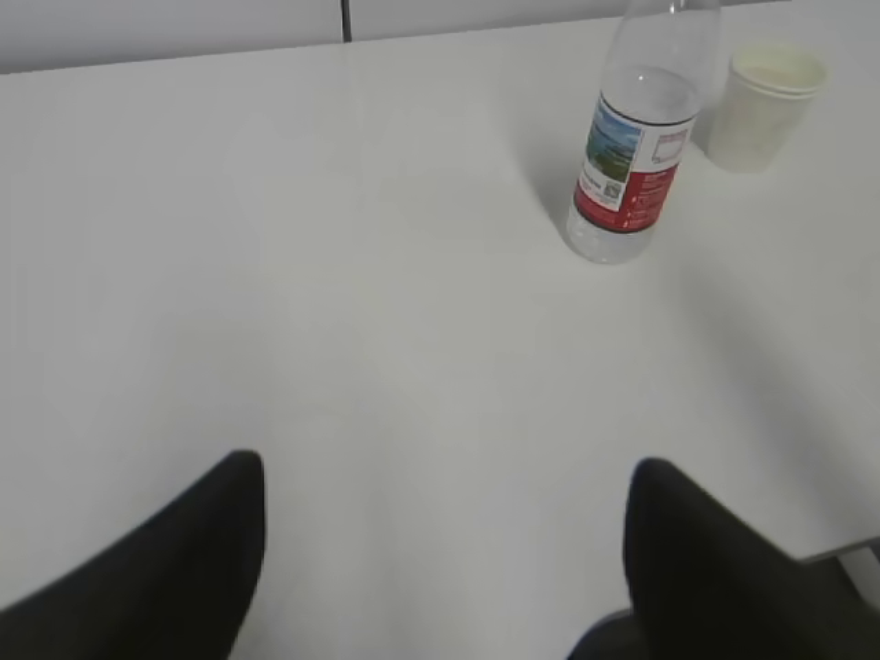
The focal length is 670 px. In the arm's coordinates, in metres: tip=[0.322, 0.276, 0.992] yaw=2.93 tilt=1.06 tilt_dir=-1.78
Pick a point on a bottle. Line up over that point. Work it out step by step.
Bottle: pixel (635, 153)
Where the gripper would land: below the image
Gap right in the image ≈ 0.111 m
Gap up in the image ≈ 0.283 m
Image right, in the arm's axes = (cos(yaw), sin(yaw)) = (cos(2.93), sin(2.93)) = (-0.978, 0.210)
Image up, in the arm's axes = (-sin(yaw), cos(yaw)) = (-0.210, -0.978)
Move = gap right × image right + gap up × image up = 0.111 × (-0.978, 0.210) + 0.283 × (-0.210, -0.978) = (-0.168, -0.253) m
Target = tip + move = (0.322, 0.276) + (-0.168, -0.253) = (0.154, 0.023) m
Length of the move = √((-0.168)² + (-0.253)²) = 0.304 m
Lined up before moving (within 0.02 m)? 0.304 ≥ 0.02, so no
